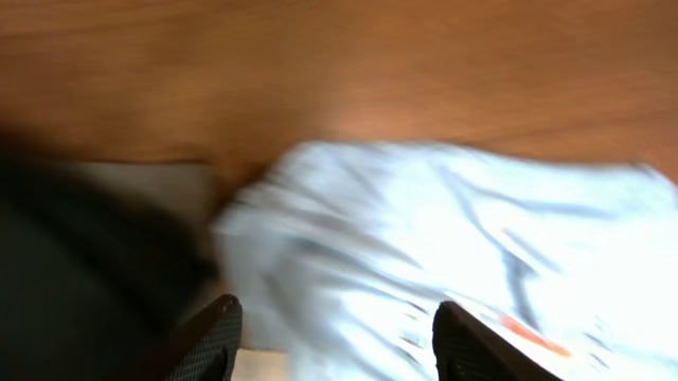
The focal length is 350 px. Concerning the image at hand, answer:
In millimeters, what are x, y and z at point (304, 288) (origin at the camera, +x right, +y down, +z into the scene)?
(-26, 72, 255)

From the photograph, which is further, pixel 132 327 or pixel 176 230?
pixel 176 230

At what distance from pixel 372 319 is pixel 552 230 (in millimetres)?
156

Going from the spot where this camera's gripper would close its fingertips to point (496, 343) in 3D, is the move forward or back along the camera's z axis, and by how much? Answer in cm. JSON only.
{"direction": "back", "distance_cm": 2.8}

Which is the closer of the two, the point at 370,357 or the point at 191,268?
the point at 191,268

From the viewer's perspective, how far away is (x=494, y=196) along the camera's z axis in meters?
0.26

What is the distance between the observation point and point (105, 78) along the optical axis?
0.24 meters

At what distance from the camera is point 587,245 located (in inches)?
10.55

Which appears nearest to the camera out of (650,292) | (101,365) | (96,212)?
(101,365)

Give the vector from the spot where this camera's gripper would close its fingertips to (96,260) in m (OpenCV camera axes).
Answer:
(-0.120, 0.001, 0.074)

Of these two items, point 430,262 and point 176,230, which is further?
point 430,262

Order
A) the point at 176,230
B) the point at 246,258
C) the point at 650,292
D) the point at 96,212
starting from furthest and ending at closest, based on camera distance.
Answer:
the point at 650,292 → the point at 246,258 → the point at 176,230 → the point at 96,212

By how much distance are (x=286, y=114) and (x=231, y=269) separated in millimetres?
119

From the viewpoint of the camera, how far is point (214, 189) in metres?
0.25

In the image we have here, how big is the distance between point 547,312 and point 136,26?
1.224 ft

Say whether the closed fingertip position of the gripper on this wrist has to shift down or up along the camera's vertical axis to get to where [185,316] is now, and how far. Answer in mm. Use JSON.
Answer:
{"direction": "down", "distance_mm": 35}

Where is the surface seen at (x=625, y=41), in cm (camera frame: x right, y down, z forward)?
(22.1, -11.6, 26.4)

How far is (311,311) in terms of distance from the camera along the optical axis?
256 mm

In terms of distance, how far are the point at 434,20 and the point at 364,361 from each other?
0.856ft

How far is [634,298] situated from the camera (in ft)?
0.89

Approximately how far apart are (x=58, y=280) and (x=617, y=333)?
1.238 feet

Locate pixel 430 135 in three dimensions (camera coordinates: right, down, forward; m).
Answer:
(0.067, -0.041, 0.257)

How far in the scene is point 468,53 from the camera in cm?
25.6

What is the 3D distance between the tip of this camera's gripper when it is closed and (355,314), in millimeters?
173

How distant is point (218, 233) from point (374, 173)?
12.2 centimetres

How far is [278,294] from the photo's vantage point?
25.4 centimetres

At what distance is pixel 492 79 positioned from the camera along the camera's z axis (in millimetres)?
258
